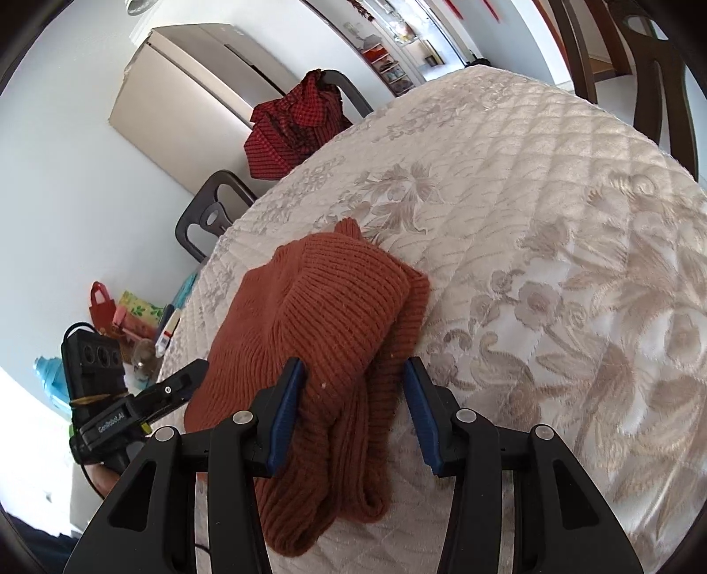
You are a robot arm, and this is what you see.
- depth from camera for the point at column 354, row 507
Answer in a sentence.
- The camera sees the point at column 354, row 507 at a depth of 3.3 inches.
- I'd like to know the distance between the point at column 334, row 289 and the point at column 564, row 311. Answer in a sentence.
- The point at column 334, row 289 and the point at column 564, row 311 sit about 4.1 inches from each other.
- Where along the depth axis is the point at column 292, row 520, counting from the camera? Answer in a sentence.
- The distance between the lens and the point at column 292, row 520 is 3.0 inches.
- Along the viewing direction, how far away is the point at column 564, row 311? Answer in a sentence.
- The depth of the point at column 564, row 311 is 3.3 inches.
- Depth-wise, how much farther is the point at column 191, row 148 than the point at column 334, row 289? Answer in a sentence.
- Seen from the camera, the point at column 191, row 148 lies further off than the point at column 334, row 289 by about 32.4 inches.
